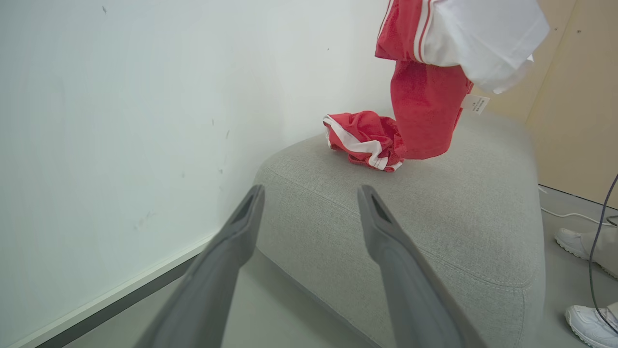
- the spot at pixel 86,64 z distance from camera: 339 millimeters
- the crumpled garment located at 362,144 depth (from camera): 441 millimeters
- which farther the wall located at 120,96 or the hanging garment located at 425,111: the wall
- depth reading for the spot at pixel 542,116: 1113 millimeters
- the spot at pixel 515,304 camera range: 289 millimeters
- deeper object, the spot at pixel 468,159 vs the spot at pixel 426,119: the spot at pixel 468,159
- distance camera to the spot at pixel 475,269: 310 millimeters
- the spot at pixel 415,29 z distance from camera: 277 millimeters
